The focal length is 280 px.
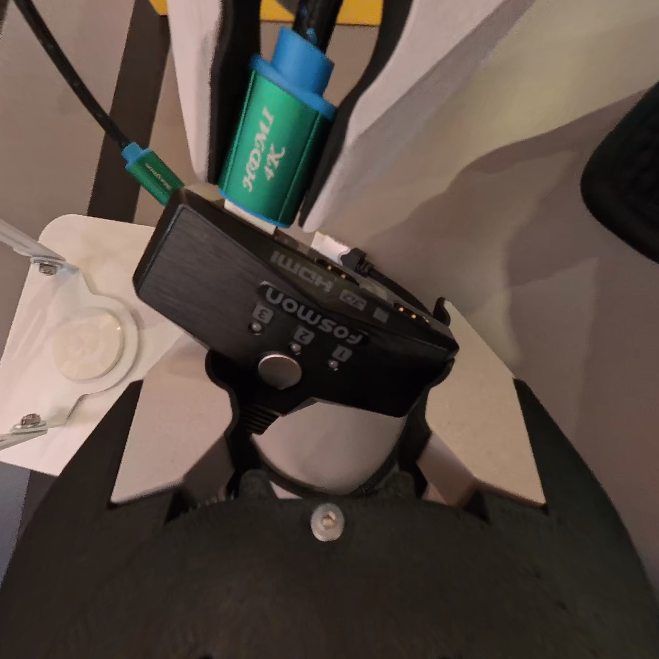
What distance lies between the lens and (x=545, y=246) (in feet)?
0.760

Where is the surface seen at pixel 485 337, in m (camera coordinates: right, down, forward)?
(0.128, 0.006, 0.227)

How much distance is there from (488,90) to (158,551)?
36.8 cm

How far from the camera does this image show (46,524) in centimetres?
5.2

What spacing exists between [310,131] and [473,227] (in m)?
0.226

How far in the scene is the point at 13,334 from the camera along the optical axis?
0.250 metres

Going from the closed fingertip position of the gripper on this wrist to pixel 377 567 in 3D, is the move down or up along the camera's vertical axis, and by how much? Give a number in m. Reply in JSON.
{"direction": "down", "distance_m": 0.053}

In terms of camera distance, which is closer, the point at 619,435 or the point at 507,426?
the point at 507,426

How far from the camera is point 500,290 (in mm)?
230

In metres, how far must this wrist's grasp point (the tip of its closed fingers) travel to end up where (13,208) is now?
0.345

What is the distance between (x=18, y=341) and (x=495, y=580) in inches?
14.57

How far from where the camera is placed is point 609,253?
0.745ft

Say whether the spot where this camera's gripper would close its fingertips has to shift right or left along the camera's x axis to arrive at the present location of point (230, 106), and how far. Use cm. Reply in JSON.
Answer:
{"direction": "left", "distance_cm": 2.1}

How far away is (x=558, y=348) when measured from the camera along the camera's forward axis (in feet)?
0.728

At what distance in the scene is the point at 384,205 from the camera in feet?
0.804

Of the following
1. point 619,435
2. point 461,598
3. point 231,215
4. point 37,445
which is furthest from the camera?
point 37,445

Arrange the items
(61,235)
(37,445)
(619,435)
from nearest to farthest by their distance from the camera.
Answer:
(619,435), (37,445), (61,235)

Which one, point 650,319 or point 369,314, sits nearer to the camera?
point 369,314

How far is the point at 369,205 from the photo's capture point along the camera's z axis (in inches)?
9.69

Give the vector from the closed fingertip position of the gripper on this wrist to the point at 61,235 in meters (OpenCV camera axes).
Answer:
(-0.251, -0.072, 0.106)

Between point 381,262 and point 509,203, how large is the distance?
12.1 centimetres

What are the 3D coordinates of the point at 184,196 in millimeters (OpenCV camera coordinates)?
(-34, -31, 65)

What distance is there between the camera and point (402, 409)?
3.88 inches

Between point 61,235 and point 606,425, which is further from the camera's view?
point 61,235

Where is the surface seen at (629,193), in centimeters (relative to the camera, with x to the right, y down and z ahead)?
(23.4, -10.6, 21.5)

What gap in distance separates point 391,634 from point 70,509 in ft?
0.204

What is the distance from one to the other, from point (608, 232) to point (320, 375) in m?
0.288
